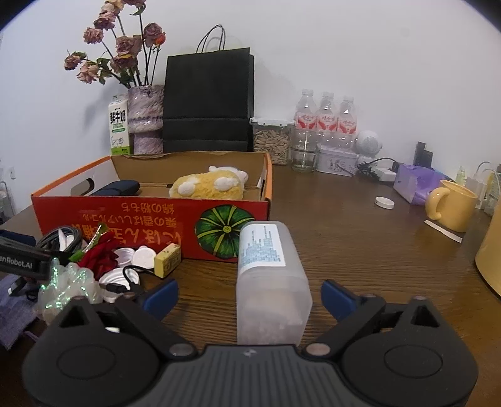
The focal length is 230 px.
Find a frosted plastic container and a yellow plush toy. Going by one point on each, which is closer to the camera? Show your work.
Frosted plastic container: at (269, 275), depth ≈ 12.9 cm
Yellow plush toy: at (207, 188), depth ≈ 31.1 cm
Depths: 12.9 < 31.1
Closer to the camera: frosted plastic container
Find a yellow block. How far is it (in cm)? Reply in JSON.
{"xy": [167, 260], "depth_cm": 20.9}
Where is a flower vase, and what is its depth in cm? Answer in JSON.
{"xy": [146, 119], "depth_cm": 59.8}
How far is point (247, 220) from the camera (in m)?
0.21
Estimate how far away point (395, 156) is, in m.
0.65
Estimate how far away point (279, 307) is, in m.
0.13
